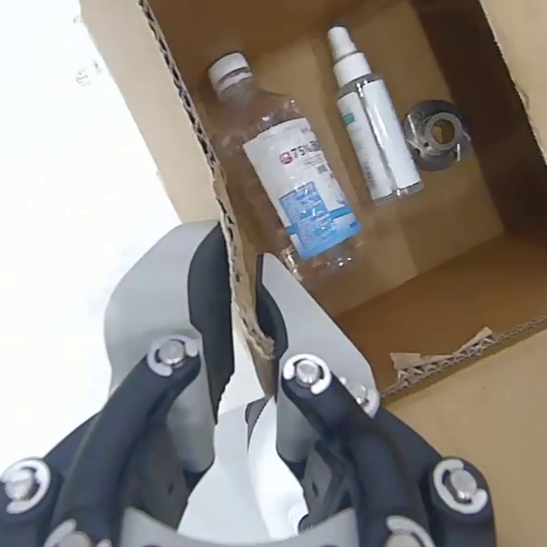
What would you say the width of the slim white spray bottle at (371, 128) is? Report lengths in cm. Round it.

Somewhere near 3 cm.

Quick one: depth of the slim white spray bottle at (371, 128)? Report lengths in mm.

Roughly 270 mm.

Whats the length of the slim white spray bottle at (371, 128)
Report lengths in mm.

About 119 mm.

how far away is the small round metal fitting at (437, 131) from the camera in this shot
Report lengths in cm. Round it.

The depth is 29 cm.

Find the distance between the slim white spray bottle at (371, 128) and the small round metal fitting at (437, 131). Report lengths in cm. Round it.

Estimated: 6 cm.

